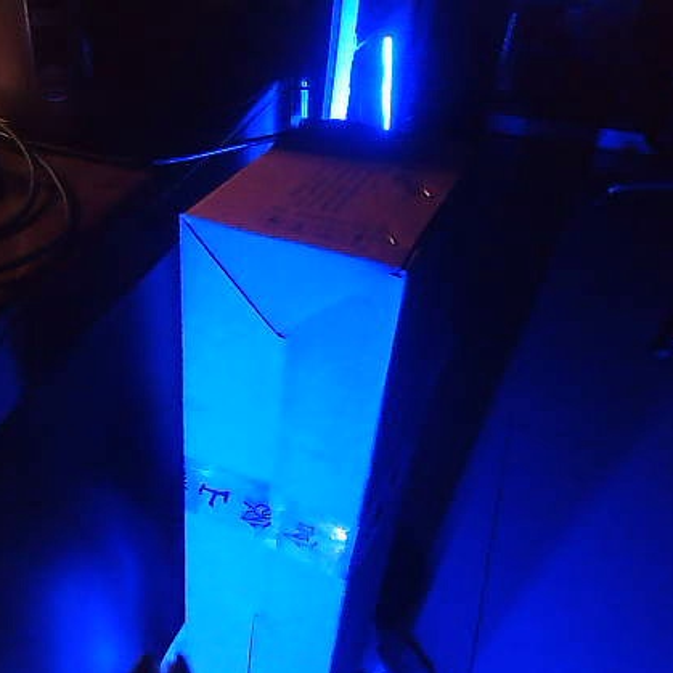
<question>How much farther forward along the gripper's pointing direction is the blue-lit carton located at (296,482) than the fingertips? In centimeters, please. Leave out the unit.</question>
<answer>26.9</answer>
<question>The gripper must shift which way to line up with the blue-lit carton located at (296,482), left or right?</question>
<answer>right</answer>
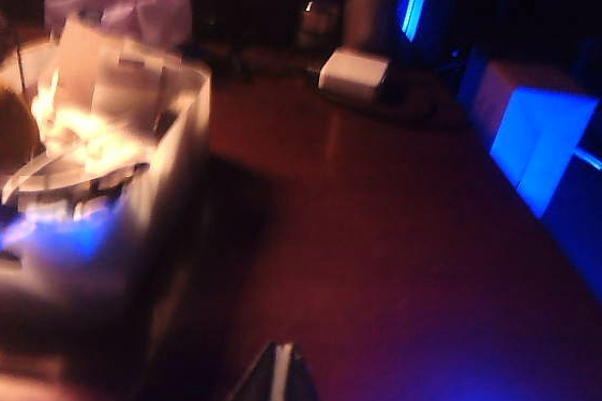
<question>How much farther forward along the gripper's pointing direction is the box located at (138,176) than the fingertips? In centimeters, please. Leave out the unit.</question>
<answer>18.3</answer>
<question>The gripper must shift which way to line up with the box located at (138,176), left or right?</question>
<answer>left</answer>
